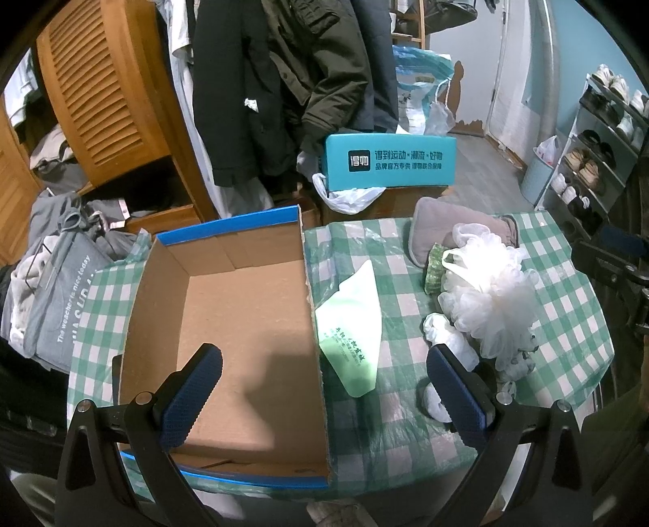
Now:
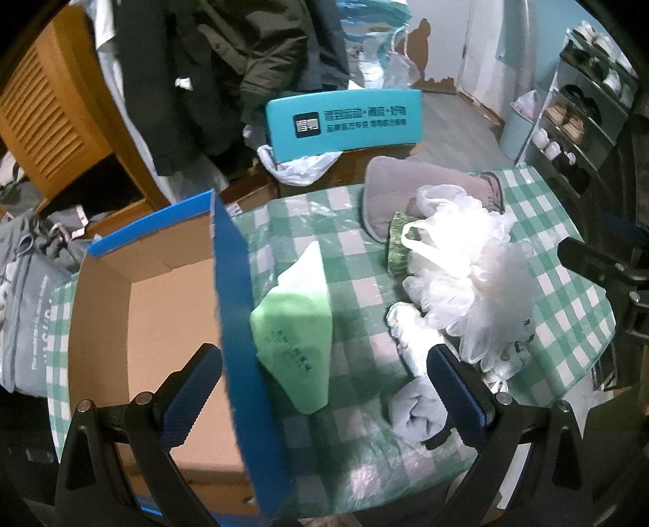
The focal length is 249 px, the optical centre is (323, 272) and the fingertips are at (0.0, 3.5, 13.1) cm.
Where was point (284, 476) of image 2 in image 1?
[330, 454]
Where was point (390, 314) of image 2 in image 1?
[427, 322]
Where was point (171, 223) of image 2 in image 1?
[251, 227]
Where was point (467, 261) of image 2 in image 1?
[488, 281]
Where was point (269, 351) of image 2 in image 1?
[330, 343]
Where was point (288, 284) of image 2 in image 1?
[346, 292]
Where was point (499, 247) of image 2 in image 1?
[512, 272]
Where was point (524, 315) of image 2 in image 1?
[530, 330]
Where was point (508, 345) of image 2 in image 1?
[517, 352]
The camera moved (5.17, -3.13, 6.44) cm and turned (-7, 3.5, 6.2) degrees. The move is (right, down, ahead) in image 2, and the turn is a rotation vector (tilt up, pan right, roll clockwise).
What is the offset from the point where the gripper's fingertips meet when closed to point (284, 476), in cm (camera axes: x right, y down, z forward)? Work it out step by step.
Match in image 1: (330, 454)
Lens distortion: too large to triangulate
Depth ≈ 18.1 cm
Right of the camera ≈ -3.8 cm
Down from the camera ≈ 19.9 cm
Offset = (right, down, depth) - fingertips = (-3.8, 19.9, 18.1) - (0.0, 3.5, 13.1) = (-3.8, 16.4, 5.0) cm
Is that point where the fingertips would close? no
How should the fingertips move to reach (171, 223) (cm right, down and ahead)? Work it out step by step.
Match in image 1: (251, 227)
Lens distortion: too large to triangulate
Depth ≈ 24.3 cm
Right of the camera ≈ -17.4 cm
Down from the camera ≈ -5.7 cm
Offset = (right, down, depth) - fingertips = (-17.4, -5.7, 24.3) - (0.0, 3.5, 13.1) = (-17.4, -9.2, 11.2) cm
Is that point where the fingertips would close? no
